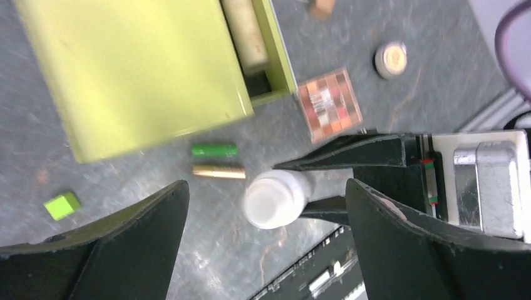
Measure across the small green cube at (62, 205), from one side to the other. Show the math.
True span ≈ 2.7 cm
Opposite edges: (57, 196), (67, 215)
Apparent span = sqrt((67 - 57)^2 + (215 - 196)^2) = 21 px
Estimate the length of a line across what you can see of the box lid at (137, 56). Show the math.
True span ≈ 15.1 cm
Opposite edges: (47, 84), (227, 30)
Apparent span = sqrt((227 - 47)^2 + (84 - 30)^2) = 188 px
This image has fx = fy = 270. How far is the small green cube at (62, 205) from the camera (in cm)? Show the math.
Distance from the camera = focal length * true span / apparent span = 270 * 2.7 / 21 = 34.7 cm
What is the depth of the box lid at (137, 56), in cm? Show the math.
Distance from the camera = focal length * true span / apparent span = 270 * 15.1 / 188 = 21.7 cm
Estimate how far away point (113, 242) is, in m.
0.076
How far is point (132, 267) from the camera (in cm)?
8.7
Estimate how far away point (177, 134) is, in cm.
22.8
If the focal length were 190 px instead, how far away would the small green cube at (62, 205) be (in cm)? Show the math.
Distance from the camera = focal length * true span / apparent span = 190 * 2.7 / 21 = 24.4 cm
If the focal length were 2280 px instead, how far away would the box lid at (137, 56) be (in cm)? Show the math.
Distance from the camera = focal length * true span / apparent span = 2280 * 15.1 / 188 = 183.1 cm
